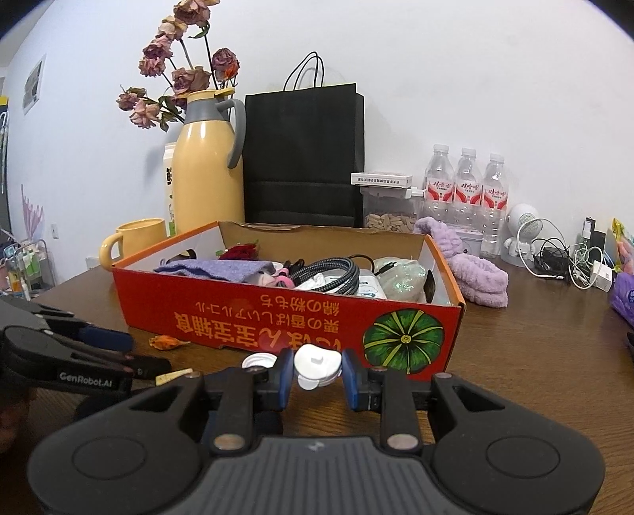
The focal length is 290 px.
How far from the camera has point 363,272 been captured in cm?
31.8

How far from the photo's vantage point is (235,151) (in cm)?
45.1

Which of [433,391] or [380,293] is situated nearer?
[433,391]

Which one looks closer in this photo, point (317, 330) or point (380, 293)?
point (317, 330)

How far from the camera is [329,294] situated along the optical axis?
0.20 m

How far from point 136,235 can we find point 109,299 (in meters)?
0.13

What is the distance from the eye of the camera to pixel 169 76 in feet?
2.14

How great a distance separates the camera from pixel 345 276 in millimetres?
260

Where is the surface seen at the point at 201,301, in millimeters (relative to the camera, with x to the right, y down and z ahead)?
(-98, 13, 235)

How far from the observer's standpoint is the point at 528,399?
0.19m

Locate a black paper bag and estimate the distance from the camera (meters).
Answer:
(303, 159), 0.551 meters

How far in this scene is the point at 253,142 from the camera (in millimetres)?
575

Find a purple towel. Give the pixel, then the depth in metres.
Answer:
[474,273], 0.342 metres

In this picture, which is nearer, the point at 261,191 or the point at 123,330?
the point at 123,330

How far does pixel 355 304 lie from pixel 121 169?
1.06m

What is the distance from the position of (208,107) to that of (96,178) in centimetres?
85.3

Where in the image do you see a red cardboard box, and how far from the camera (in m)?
[277,317], 0.222 m

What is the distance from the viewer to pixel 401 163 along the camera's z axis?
59.7cm

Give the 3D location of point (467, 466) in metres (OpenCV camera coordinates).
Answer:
(0.029, 0.035, 0.044)

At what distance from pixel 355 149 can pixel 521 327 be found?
0.41m
